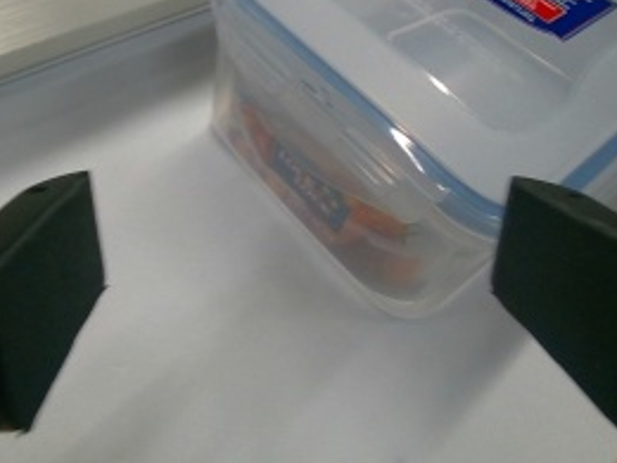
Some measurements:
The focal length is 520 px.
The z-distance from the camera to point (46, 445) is 0.131 m.
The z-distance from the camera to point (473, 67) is 0.156 m.
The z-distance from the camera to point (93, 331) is 0.150 m.
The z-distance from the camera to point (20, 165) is 0.174 m.
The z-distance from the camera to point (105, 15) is 0.205 m.
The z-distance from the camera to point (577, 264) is 0.087 m.
